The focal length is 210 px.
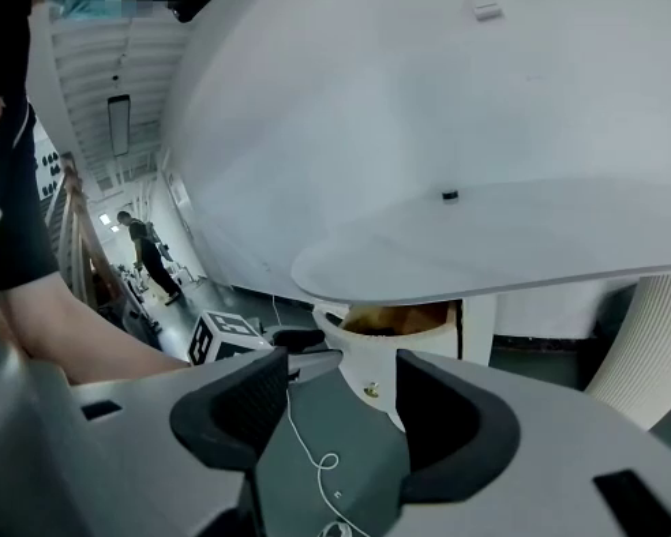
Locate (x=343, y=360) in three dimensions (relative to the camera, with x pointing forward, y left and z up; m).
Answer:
(0.333, -0.012, -0.154)

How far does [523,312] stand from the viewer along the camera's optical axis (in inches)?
26.53

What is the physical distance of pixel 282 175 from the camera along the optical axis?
1076mm

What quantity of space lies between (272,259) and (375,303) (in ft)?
4.72

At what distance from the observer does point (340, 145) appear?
31.10 inches

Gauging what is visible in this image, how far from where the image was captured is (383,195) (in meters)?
0.80

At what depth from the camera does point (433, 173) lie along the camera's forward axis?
25.37 inches

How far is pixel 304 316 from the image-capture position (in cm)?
158.9

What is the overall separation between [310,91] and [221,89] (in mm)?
851

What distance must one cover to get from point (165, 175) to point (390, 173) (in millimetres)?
3605

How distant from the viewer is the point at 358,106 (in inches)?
25.96

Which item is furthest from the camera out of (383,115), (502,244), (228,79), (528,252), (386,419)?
(228,79)

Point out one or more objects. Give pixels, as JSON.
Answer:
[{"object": "white cable", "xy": [307, 446]}]

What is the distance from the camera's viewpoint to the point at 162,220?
3.72 meters

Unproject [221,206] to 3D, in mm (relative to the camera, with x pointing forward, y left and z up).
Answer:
(1724, 1068, 562)

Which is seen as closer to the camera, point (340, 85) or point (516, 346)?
point (340, 85)

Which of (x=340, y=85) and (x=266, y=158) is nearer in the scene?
(x=340, y=85)

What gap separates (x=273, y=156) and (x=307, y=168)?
0.886ft
